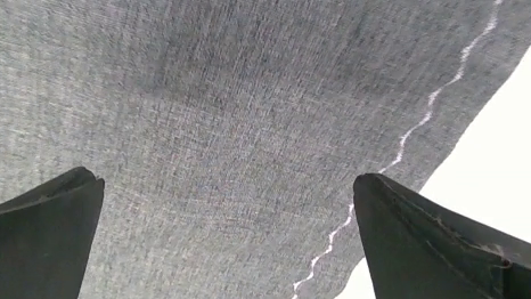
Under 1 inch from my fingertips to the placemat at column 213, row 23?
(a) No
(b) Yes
a
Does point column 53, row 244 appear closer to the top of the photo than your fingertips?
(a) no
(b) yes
a
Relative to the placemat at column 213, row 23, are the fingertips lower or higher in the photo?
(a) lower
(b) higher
a
